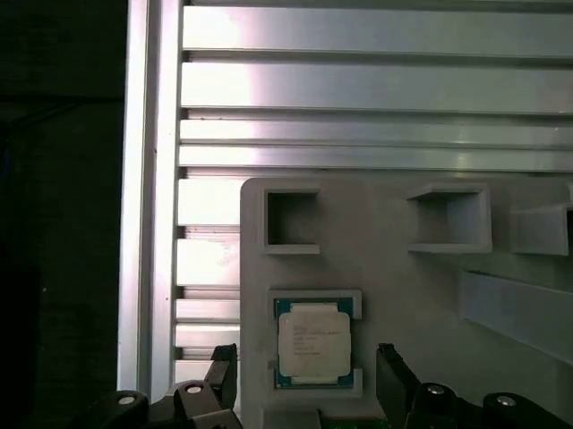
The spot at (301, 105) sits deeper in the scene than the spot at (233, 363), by 10.2 cm.
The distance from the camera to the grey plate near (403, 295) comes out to 22.8 cm.
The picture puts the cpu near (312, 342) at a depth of 21.1 cm.
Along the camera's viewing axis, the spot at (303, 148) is 23.9 cm out.
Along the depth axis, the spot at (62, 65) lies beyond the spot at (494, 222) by 85.5 cm.
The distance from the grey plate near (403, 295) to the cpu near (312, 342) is 6.7 cm.
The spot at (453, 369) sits 22.7 cm from the camera.
